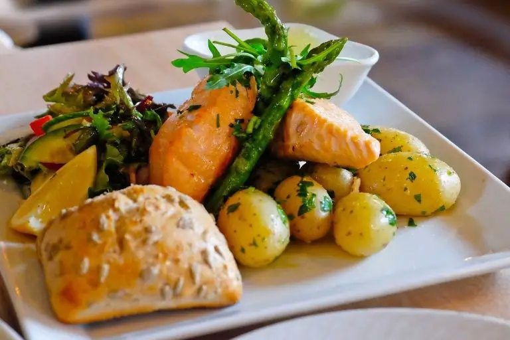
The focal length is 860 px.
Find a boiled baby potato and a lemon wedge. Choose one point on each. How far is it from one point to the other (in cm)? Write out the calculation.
Boiled baby potato: at (412, 182), depth: about 44.2 cm
Lemon wedge: at (57, 193), depth: about 43.7 cm
Difference in the image plane: about 18.1 cm
Depth difference = 44.2 - 43.7 = 0.5 cm
Total distance = sqrt(difference in the image plane^2 + depth difference^2) = sqrt(18.1^2 + 0.5^2) = 18.1 cm
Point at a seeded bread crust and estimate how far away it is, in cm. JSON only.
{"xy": [137, 257], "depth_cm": 37.0}
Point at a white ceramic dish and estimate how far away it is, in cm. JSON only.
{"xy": [297, 40], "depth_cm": 58.9}
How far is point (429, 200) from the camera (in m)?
0.44
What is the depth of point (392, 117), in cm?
54.5
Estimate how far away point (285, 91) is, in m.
0.44
